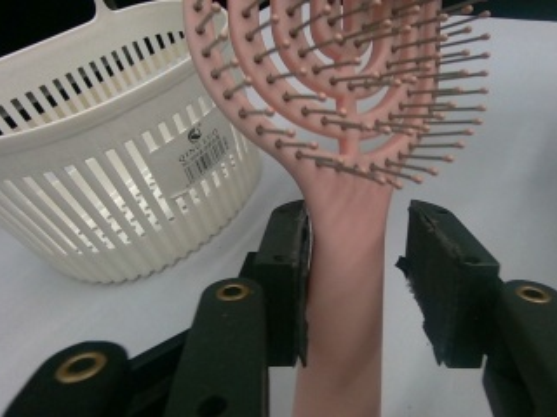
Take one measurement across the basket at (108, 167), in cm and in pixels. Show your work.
Real size ≈ 14.5 cm
Edge pixels: (40, 42), (159, 270)
Size in pixels = √((159 - 40)² + (270 - 42)²) = 257 px
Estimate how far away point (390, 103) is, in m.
0.090
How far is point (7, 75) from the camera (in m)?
0.201
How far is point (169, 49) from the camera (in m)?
0.264
